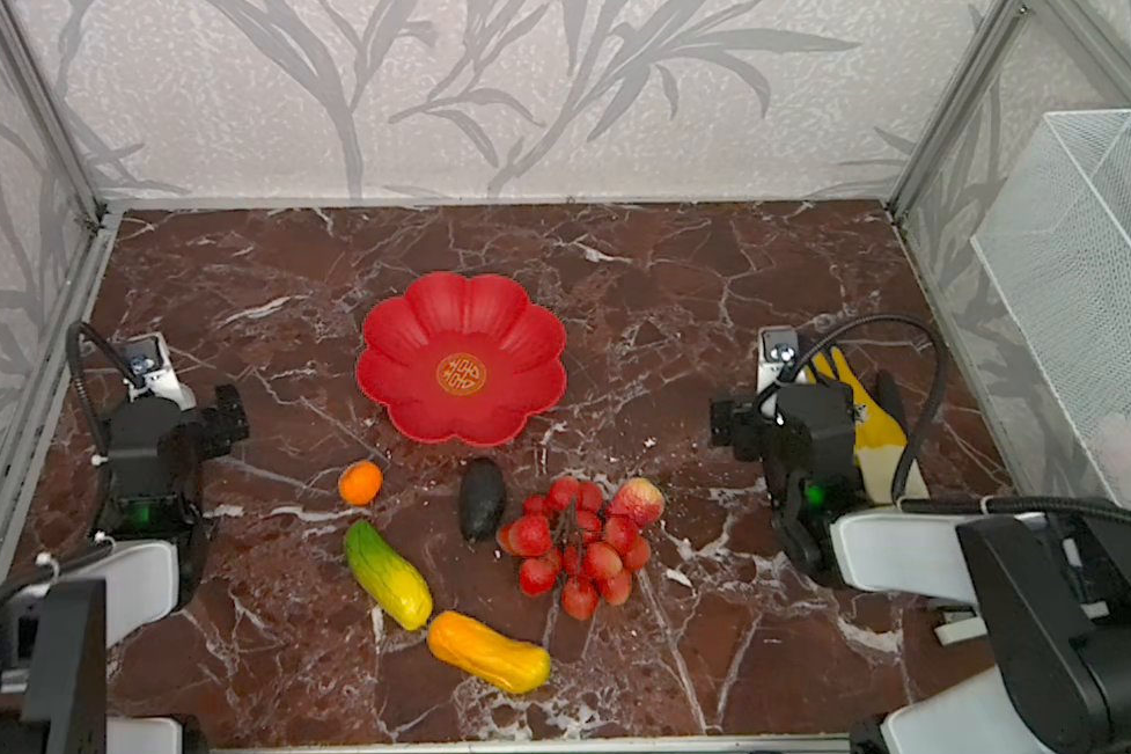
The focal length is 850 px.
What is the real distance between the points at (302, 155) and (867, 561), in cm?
86.8
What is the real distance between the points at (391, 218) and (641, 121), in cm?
37.8
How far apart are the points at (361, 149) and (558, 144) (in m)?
0.280
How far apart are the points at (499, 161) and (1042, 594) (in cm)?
87.2
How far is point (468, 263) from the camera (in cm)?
117.9
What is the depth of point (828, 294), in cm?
115.0
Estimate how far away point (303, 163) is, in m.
1.222
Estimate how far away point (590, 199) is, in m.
1.273
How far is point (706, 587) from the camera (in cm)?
88.9
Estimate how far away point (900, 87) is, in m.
1.136
